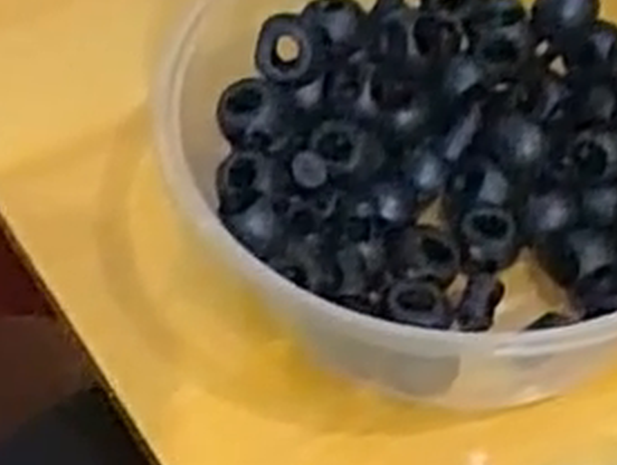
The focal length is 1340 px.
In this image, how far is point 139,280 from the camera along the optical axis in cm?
34.9

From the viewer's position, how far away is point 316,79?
345 mm

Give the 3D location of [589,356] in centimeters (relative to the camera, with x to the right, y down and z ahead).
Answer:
(6.8, 3.0, 32.1)

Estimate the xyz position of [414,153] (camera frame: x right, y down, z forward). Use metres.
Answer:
(0.028, -0.021, 0.347)

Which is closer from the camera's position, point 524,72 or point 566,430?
point 566,430

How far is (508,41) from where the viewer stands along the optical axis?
0.350 m

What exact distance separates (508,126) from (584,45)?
0.099 ft

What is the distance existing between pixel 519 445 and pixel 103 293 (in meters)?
0.114

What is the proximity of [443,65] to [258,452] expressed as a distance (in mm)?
113

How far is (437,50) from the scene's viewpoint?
0.353 meters

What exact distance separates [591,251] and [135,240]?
0.120m

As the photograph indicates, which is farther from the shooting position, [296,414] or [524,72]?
[524,72]

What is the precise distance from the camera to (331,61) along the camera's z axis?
0.348m

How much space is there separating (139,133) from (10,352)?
359mm

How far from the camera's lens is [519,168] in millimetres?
344

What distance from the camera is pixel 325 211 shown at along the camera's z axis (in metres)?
0.336

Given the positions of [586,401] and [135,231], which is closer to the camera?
[586,401]

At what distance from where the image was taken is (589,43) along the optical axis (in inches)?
13.92

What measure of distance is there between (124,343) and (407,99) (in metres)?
0.096

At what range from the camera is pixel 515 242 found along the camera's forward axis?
1.107 ft

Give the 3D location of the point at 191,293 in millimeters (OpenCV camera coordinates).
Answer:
(-30, 16, 343)
